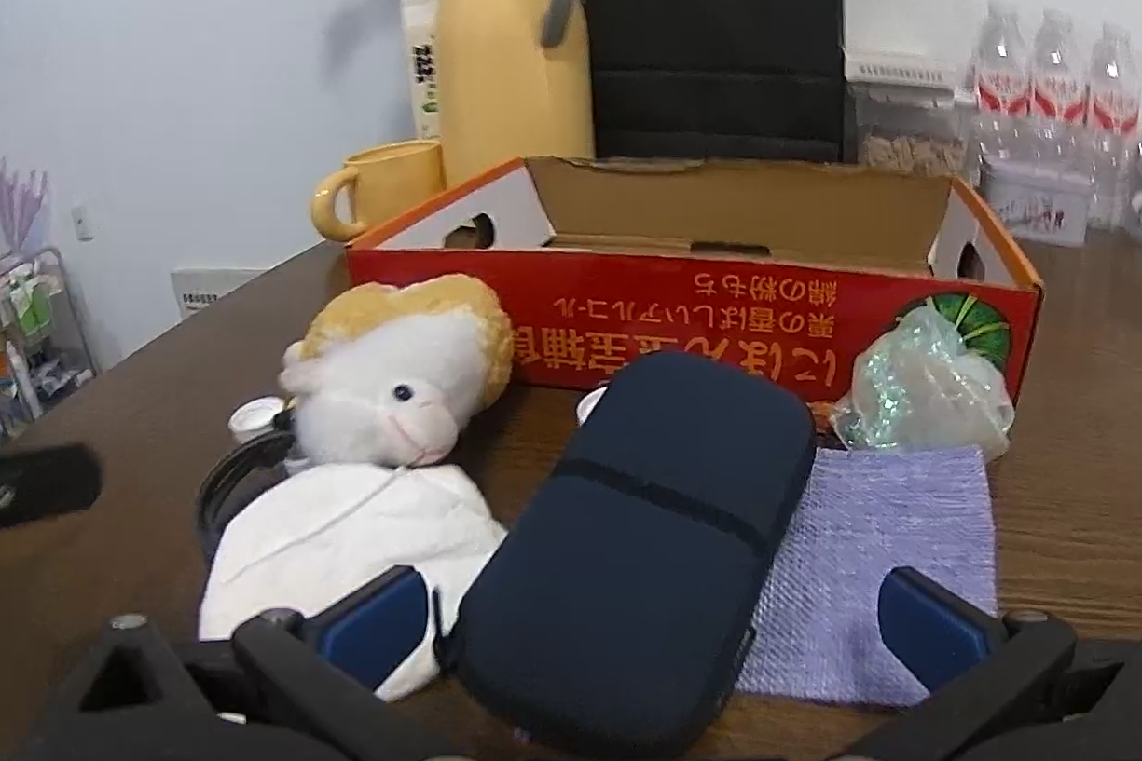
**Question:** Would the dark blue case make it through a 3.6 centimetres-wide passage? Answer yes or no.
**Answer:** No.

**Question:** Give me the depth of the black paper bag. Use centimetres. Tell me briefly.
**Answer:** Looks like 57.4 centimetres.

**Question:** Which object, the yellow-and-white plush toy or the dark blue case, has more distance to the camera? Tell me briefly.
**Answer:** The yellow-and-white plush toy is farther.

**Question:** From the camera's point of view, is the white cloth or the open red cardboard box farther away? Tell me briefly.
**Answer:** The open red cardboard box is the farther one.

